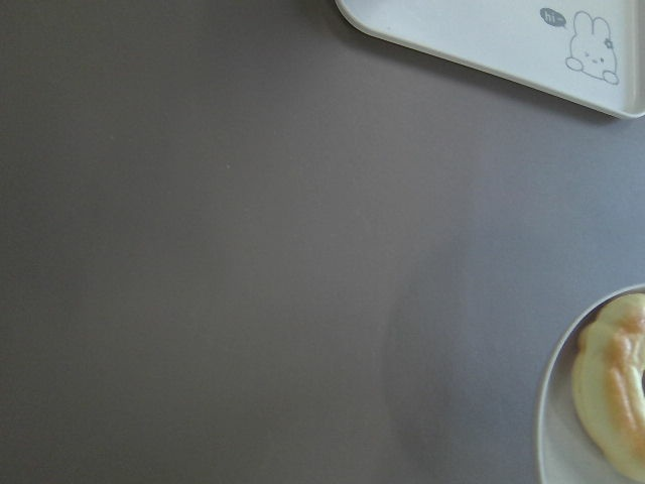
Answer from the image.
**Could you estimate how far the spot at pixel [298, 431] is from the camera?**
about 11.1 in

**Could you estimate how far the spot at pixel [116, 136] is from the camera?**
about 11.0 in

**Could you estimate how far the spot at pixel [149, 449] is from the camera?**
about 10.2 in

**Could you estimate how far the spot at pixel [28, 138] is from the camera?**
about 10.4 in

**Could you estimate how far the spot at pixel [506, 164] is from the camera?**
about 14.2 in

**Could you estimate how far the spot at pixel [425, 112] is from the camera?**
about 13.6 in

